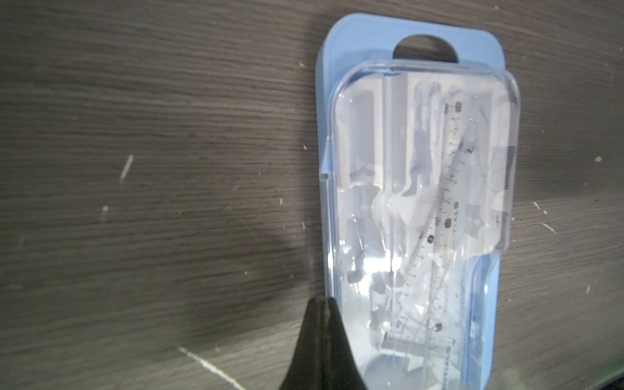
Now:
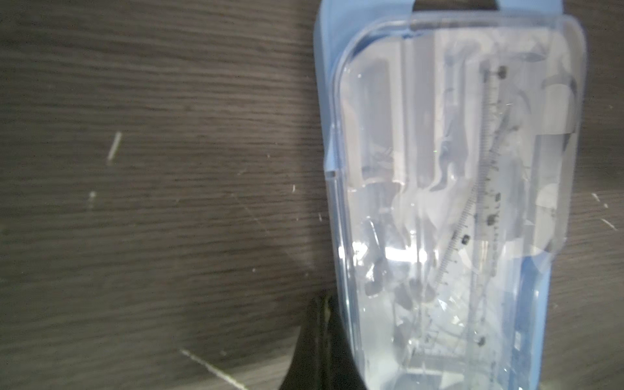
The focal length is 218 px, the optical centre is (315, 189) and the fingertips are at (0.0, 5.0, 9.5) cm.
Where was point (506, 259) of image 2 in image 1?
[462, 257]
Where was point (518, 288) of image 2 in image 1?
[472, 282]
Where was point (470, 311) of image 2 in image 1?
[430, 300]
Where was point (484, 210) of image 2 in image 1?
[443, 214]
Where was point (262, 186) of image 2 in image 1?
[253, 199]
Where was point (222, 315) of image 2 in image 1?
[216, 314]
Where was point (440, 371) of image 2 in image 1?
[406, 353]
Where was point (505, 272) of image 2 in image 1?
[461, 268]
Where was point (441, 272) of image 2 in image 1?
[410, 265]
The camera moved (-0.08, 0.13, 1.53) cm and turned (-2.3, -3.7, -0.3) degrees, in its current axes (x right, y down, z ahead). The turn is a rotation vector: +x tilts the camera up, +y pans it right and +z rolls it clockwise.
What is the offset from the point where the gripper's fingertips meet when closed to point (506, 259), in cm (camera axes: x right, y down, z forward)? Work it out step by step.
Match in image 1: (462, 257)
Lens distortion: small
Corrected for the turn = (462, 257) rotated by (2.3, 3.7, 0.3) degrees = (481, 251)
Shift in x = 481 - 506 = -25 px
Pixels from centre = 481 - 315 = 166 px
Depth = (focal length * move right - pixels from centre * move ahead) / shift = (218 * (-0.08) - 166 * 1.53) / (-25) = (-17.44 - 253.98) / (-25) = -271.42 / (-25) = 10.9 cm
Right of the camera ~ 9.6 cm
Down from the camera ~ 3.3 cm
From the fingertips = (right, down, depth) - fingertips = (9.6, 3.3, 10.9) - (0.0, 5.0, 9.5) = (9.6, -1.7, 1.4) cm
Between the fingers? no
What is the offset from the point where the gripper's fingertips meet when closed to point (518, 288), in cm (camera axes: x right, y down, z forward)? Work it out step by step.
Match in image 1: (472, 282)
Lens distortion: small
Corrected for the turn = (472, 282) rotated by (2.3, 3.7, 0.3) degrees = (491, 277)
Shift in x = 491 - 518 = -27 px
Pixels from centre = 491 - 315 = 176 px
Depth = (focal length * move right - pixels from centre * move ahead) / shift = (218 * (-0.08) - 176 * 1.53) / (-27) = (-17.44 - 269.28) / (-27) = -286.72 / (-27) = 10.6 cm
Right of the camera ~ 9.9 cm
Down from the camera ~ 4.5 cm
From the fingertips = (right, down, depth) - fingertips = (9.9, 4.5, 10.6) - (0.0, 5.0, 9.5) = (9.9, -0.5, 1.1) cm
Between the fingers? no
